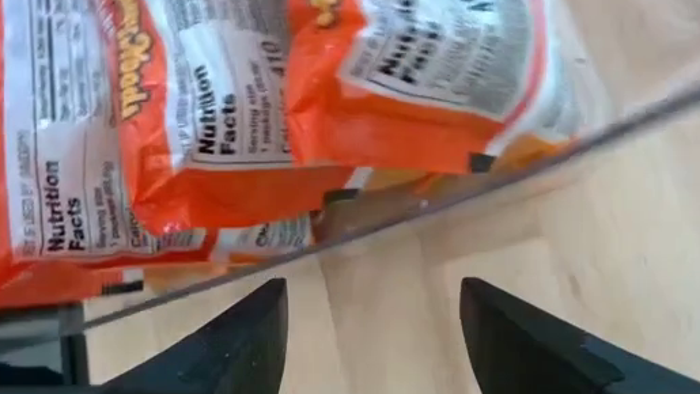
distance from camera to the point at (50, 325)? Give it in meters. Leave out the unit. 0.242
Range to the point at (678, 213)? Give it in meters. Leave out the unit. 0.157
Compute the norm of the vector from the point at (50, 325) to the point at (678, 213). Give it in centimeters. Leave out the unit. 30.6
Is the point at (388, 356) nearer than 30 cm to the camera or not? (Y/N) Y.
